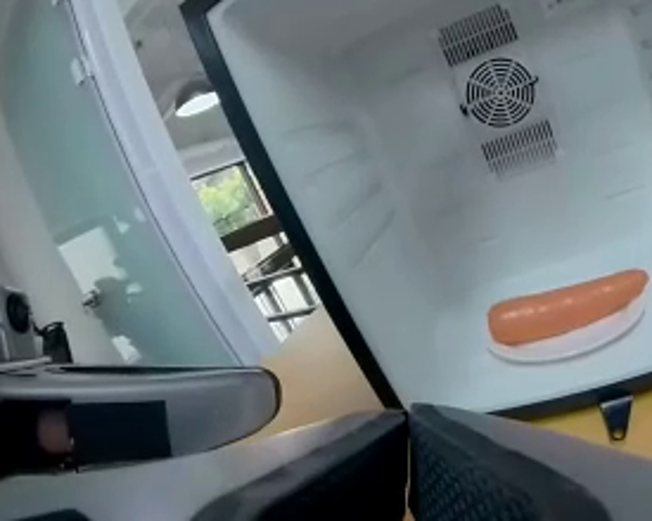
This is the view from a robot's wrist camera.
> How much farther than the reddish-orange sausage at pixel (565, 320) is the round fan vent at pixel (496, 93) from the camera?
about 53 millimeters
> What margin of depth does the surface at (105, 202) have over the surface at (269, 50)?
about 1108 millimeters
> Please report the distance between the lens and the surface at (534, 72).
about 349 millimeters
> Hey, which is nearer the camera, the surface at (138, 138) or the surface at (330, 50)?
the surface at (330, 50)
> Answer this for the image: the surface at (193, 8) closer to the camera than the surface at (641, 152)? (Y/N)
Y
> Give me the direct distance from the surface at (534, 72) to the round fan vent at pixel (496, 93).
about 55 millimeters
